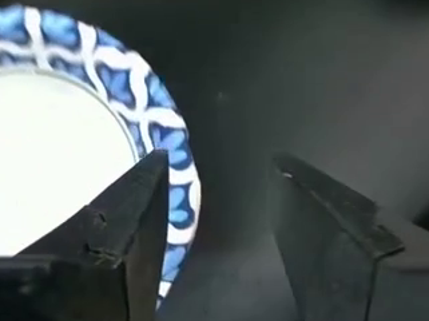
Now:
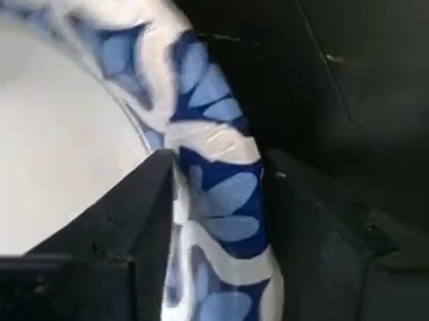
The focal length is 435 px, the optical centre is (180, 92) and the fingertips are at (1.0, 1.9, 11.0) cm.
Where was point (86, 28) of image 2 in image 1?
[104, 71]
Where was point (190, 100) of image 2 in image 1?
[156, 100]
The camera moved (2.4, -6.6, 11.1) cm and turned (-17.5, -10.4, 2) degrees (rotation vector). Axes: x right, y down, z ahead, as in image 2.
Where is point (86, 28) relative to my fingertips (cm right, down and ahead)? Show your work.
In image 1: (104, 71)
Lens distortion: small
Corrected for the turn = (104, 71) rotated by (17.5, 10.4, -2) degrees = (179, -66)
Parallax in y = -66 - 28 = -94 px
Pixels from centre = -66 - 92 = -158 px
Depth = (focal length * move down - pixels from centre * move ahead) / parallax = (435 * (-6.6) - (-158) * 11.1) / (-94) = (-2871 - (-1753.8)) / (-94) = -1117.2 / (-94) = 11.9 cm
Right of the camera = (x - centre x) * depth / focal length = (86 - 180) * 11.9 / 435 = -2.6 cm
Down from the camera = (y - centre y) * depth / focal length = (28 - 92) * 11.9 / 435 = -1.8 cm
From the fingertips = (right, down, depth) - fingertips = (-2.6, -1.8, 11.9) - (1.0, 1.9, 11.0) = (-3.6, -3.7, 0.9) cm
Between the fingers? no
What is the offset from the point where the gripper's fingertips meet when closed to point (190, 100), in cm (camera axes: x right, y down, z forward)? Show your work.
In image 1: (156, 100)
Lens distortion: small
Corrected for the turn = (156, 100) rotated by (17.5, 10.4, -2) degrees = (234, -38)
Parallax in y = -38 - 100 = -138 px
Pixels from centre = -38 - 92 = -130 px
Depth = (focal length * move down - pixels from centre * move ahead) / parallax = (435 * (-6.6) - (-130) * 11.1) / (-138) = (-2871 - (-1443)) / (-138) = -1428 / (-138) = 10.3 cm
Right of the camera = (x - centre x) * depth / focal length = (190 - 180) * 10.3 / 435 = 0.2 cm
Down from the camera = (y - centre y) * depth / focal length = (100 - 92) * 10.3 / 435 = 0.2 cm
From the fingertips = (right, down, depth) - fingertips = (0.2, 0.2, 10.3) - (1.0, 1.9, 11.0) = (-0.8, -1.7, -0.7) cm
Between the fingers? maybe
